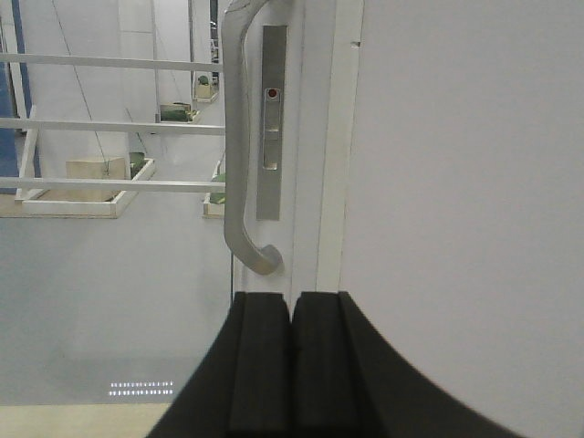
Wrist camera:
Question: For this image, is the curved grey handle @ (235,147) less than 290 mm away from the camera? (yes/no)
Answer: No.

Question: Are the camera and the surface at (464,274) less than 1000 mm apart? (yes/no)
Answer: Yes.

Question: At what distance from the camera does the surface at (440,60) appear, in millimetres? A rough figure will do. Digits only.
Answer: 503

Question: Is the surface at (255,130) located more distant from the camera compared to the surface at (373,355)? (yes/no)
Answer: Yes.

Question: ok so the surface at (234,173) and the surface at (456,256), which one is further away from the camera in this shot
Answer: surface at (456,256)

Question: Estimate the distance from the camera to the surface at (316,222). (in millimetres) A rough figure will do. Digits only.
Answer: 535

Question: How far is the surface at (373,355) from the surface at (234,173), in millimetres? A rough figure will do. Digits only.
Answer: 387

